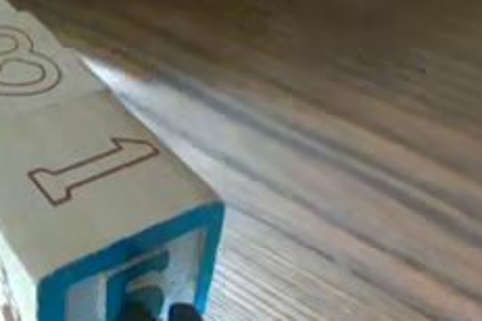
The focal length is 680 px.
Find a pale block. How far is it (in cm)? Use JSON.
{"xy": [105, 215], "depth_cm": 9.2}
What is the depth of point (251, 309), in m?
0.150
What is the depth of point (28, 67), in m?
0.122
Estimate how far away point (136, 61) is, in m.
0.148
